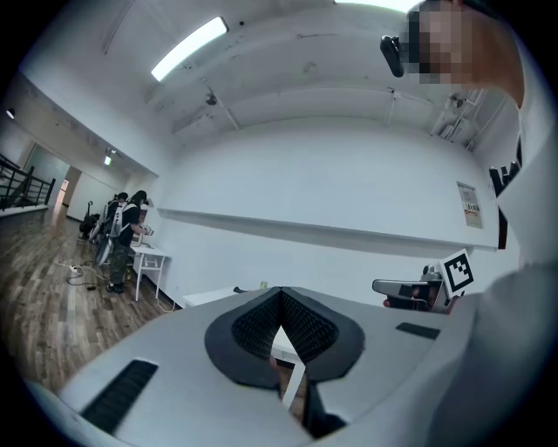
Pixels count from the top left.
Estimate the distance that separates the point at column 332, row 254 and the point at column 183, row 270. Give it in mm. It comes to 2020 mm.
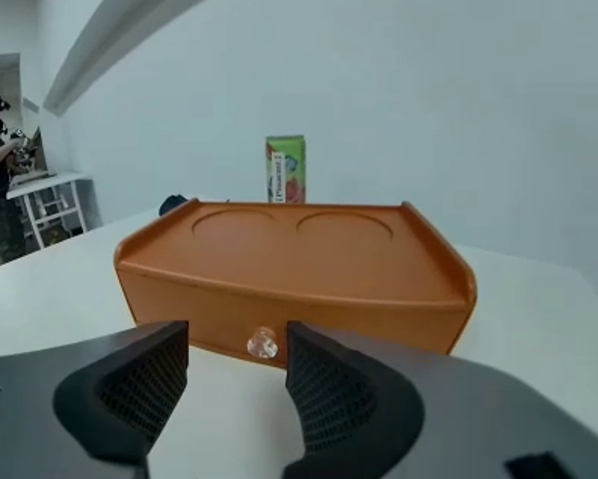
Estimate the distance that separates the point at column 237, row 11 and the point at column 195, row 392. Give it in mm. It comes to 740 mm.
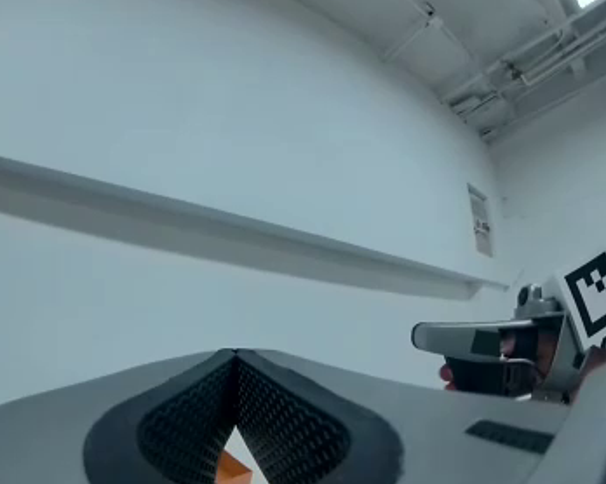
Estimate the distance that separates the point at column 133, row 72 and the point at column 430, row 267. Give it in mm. It comes to 1791 mm.
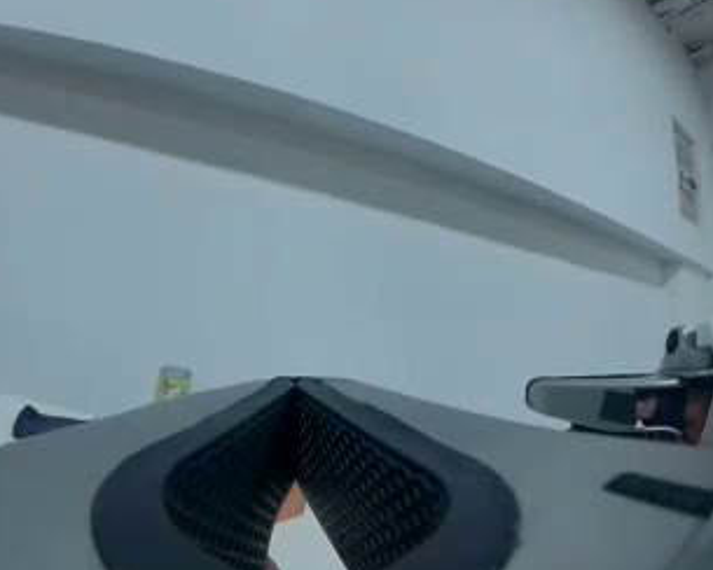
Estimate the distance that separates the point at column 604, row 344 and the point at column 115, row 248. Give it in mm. It comes to 1891 mm.
